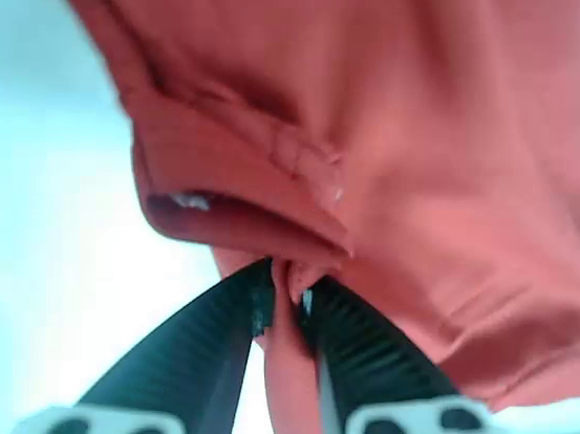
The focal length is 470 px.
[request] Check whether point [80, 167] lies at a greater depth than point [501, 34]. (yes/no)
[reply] yes
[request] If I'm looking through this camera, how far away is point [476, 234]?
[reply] 0.157 m
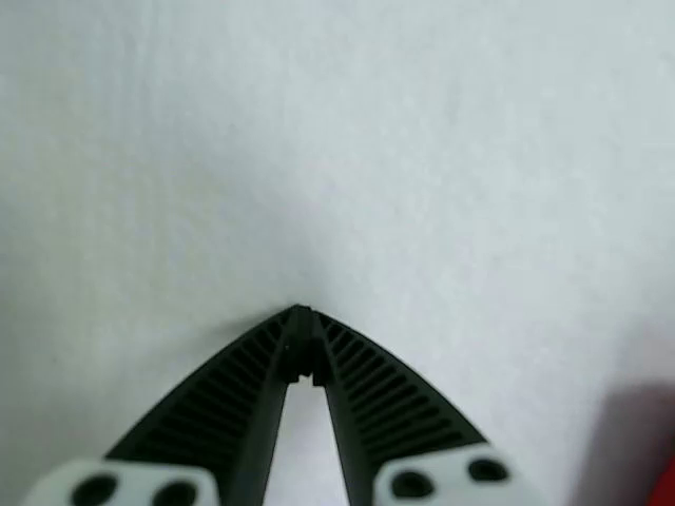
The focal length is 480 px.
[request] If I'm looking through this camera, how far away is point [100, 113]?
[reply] 0.118 m
